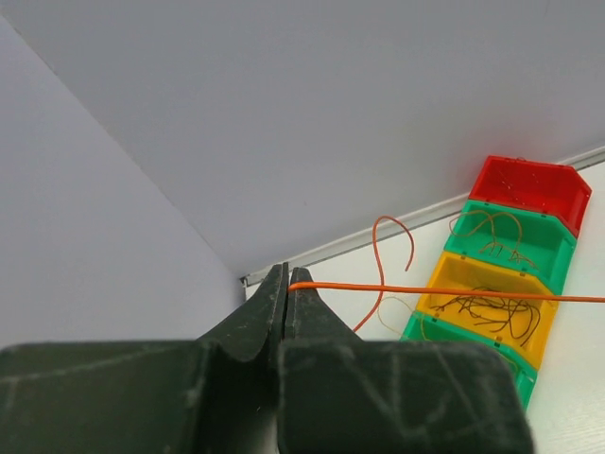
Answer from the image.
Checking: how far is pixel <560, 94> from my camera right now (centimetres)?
About 63.5 cm
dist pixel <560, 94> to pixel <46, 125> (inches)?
About 30.4 in
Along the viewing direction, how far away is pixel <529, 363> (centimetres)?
About 50.6 cm
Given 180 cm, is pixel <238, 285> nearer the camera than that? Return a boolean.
True
